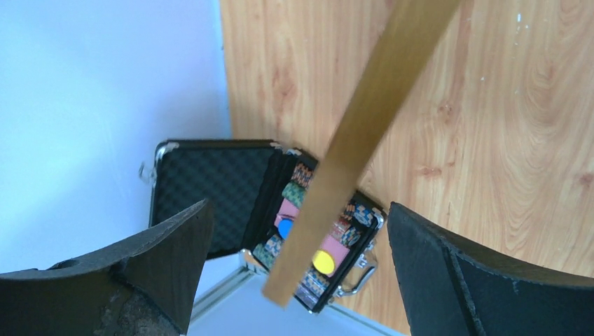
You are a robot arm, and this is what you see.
From where the picture was taken, the surface at (234, 54) is about 598 mm away.
In the comparison between the surface at (441, 96) and the surface at (157, 199), the closer to the camera is the surface at (441, 96).
In the real scene, the surface at (122, 181) and the surface at (157, 199) are separated by 98 mm, point to point.
The 3D distance between the surface at (574, 106) and the surface at (440, 209) comes to 200 mm.
Between the surface at (271, 161) and the surface at (440, 209), the more distant from the lens is the surface at (271, 161).
The range from the camera to the surface at (122, 181) is 523 mm.
The camera sees the surface at (574, 106) at a depth of 329 mm.
As the crow flies, the surface at (234, 54) to the surface at (271, 161) is 229 mm.
